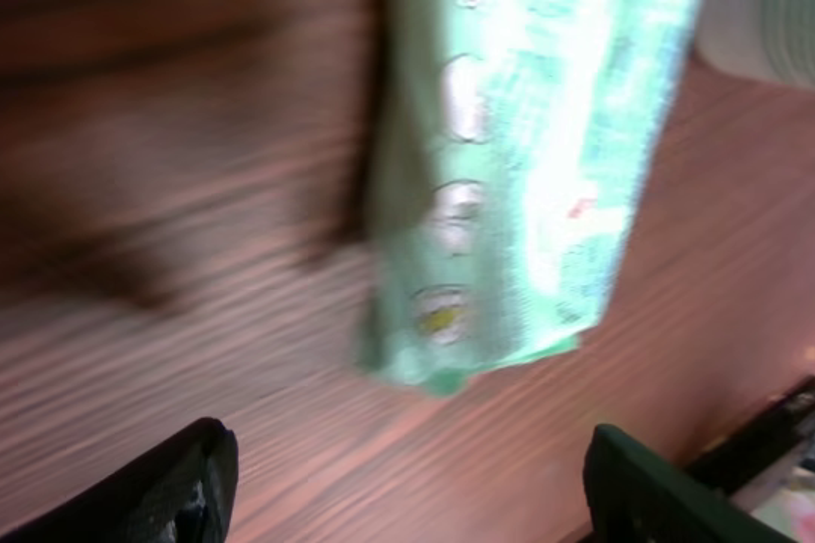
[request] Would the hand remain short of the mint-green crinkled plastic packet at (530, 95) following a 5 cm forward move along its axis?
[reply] no
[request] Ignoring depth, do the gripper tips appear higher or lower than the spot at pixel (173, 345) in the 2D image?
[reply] lower
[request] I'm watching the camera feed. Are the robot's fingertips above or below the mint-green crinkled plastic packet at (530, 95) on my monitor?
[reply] below
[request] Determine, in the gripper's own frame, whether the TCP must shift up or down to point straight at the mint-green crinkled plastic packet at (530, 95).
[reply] up
